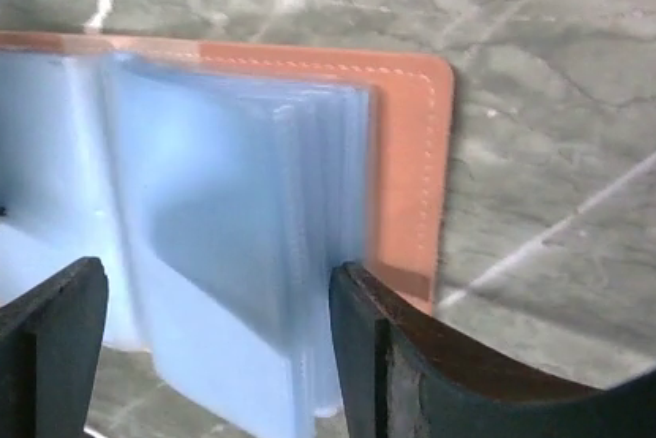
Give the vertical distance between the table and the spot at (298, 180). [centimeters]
1.9

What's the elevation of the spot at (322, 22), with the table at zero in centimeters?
0.0

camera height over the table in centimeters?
13.6

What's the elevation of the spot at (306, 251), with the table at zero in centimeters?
1.8

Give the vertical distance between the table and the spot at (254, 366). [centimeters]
1.8

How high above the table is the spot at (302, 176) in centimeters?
1.9

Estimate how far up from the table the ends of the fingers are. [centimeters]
2.4

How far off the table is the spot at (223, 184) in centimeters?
1.9

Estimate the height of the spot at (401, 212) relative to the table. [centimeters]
0.0

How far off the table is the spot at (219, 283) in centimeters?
1.8

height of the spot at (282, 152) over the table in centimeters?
2.1

